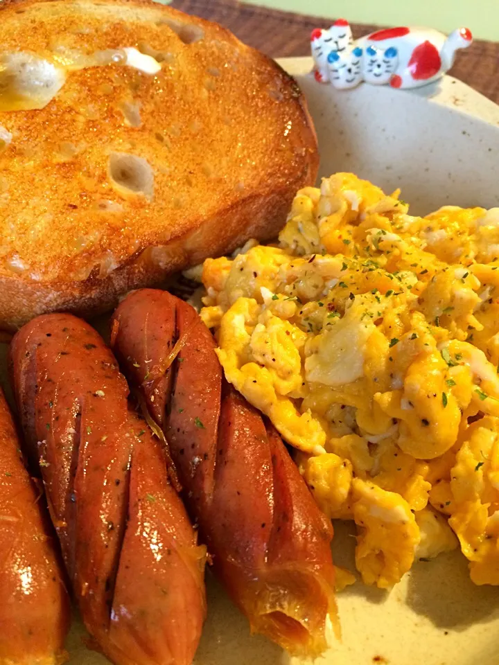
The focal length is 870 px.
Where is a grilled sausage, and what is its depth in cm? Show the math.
Pixel: (231, 474)
Endpoints: (136, 291), (322, 649)
Size in the image = √((322 - 136)² + (649 - 291)²) = 403 px
True size ≈ 8.9 cm
Depth = focal length · true size / size in the image = 870 · 8.9 / 403 = 19.2 cm
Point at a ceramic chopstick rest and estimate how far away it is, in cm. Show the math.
Pixel: (384, 56)
Endpoints: (314, 59), (469, 45)
Size in the image = √((469 - 314)² + (59 - 45)²) = 156 px
True size ≈ 4.7 cm
Depth = focal length · true size / size in the image = 870 · 4.7 / 156 = 26.2 cm
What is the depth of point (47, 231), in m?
0.222
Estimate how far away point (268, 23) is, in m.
0.332
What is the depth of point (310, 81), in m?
0.273
